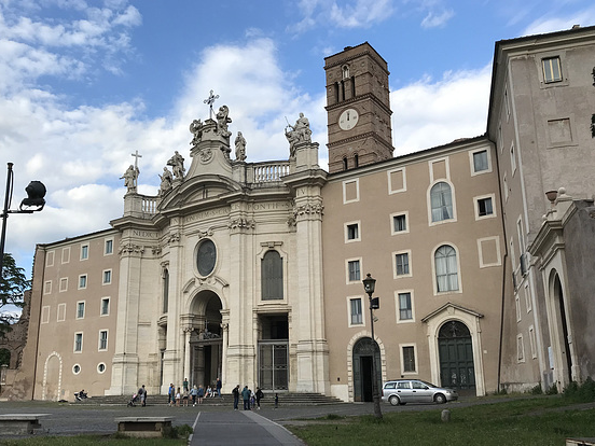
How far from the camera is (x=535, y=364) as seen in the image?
2601 cm

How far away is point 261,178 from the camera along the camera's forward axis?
140ft

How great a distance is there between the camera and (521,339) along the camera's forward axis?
96.5 ft

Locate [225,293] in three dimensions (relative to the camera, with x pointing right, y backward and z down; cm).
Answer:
(-471, -4114, 463)

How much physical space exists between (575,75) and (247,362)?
24.5 metres

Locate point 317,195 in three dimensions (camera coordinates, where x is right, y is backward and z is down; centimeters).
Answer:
(125, -3964, -173)

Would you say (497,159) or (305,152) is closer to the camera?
(497,159)

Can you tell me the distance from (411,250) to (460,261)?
9.70 feet

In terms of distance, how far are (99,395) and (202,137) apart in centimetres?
2077

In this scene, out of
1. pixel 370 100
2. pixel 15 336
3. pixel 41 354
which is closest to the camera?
pixel 41 354

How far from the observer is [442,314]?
33.8 meters

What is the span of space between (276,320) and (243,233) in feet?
20.8

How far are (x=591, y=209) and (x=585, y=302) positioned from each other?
2.66 meters

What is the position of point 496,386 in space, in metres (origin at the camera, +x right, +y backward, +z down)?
(9.91, -31.59, 8.14)

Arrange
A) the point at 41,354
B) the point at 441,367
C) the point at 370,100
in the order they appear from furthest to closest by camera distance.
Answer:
the point at 370,100, the point at 41,354, the point at 441,367

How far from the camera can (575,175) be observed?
80.3 feet

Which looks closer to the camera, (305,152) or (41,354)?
(305,152)

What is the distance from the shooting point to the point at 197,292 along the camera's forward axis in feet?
140

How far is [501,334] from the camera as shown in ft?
104

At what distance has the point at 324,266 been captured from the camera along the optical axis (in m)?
38.7

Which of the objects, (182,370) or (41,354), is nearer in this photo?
(182,370)

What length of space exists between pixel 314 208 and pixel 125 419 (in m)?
25.1

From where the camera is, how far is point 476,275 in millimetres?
33286
